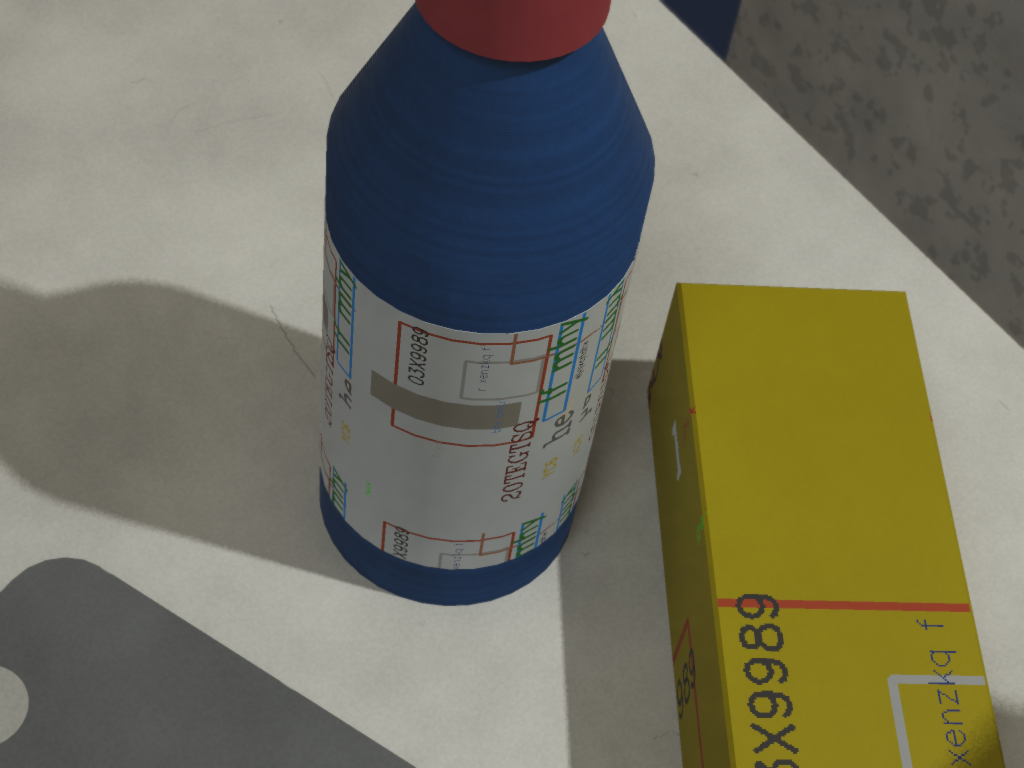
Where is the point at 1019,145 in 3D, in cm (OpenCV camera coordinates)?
(19.4, -9.1, 67.9)

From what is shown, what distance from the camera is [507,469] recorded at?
0.325m

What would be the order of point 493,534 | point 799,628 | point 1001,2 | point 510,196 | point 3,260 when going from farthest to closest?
1. point 1001,2
2. point 3,260
3. point 493,534
4. point 799,628
5. point 510,196

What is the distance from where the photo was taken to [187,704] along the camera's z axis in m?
0.345

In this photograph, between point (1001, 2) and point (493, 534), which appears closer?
point (493, 534)

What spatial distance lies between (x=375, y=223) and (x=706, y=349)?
0.100m

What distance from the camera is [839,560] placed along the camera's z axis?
332 millimetres

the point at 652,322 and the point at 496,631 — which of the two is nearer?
the point at 496,631

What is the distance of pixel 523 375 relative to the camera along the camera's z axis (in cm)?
30.2

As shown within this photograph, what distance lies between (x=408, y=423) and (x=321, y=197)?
0.126 meters

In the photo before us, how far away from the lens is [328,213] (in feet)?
0.978

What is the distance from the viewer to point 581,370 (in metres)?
0.311

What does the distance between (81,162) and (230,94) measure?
0.042 meters

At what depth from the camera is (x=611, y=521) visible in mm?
380

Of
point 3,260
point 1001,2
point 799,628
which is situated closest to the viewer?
point 799,628

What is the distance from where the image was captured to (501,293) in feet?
0.927

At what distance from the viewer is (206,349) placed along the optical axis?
0.396 metres

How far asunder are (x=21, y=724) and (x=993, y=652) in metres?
0.197

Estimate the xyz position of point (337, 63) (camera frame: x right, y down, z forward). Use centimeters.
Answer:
(-4.5, -8.2, 45.4)

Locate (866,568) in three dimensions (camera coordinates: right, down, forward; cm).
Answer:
(6.6, 3.4, 33.1)

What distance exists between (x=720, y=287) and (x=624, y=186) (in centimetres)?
8.9

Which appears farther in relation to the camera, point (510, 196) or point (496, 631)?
point (496, 631)

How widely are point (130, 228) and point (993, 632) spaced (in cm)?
21.4
